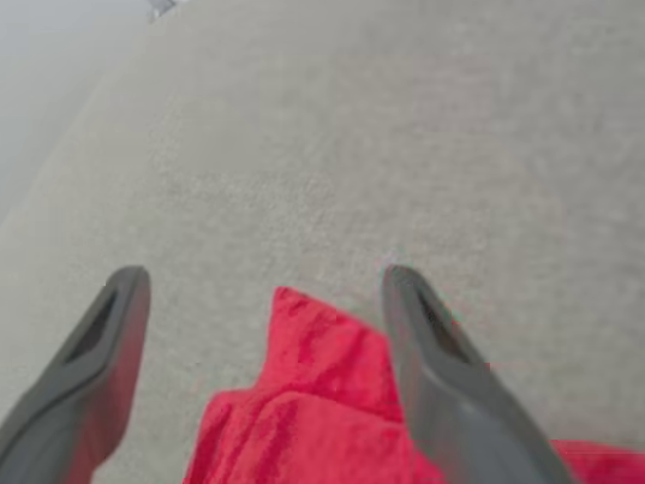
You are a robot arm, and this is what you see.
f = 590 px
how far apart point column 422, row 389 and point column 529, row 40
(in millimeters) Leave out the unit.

243

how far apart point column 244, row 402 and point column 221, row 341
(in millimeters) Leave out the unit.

47

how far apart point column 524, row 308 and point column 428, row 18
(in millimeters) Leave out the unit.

196

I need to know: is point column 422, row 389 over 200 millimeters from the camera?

nope

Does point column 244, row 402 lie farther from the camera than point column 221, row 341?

nope

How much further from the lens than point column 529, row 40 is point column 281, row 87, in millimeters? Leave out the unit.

87

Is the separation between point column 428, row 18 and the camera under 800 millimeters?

yep

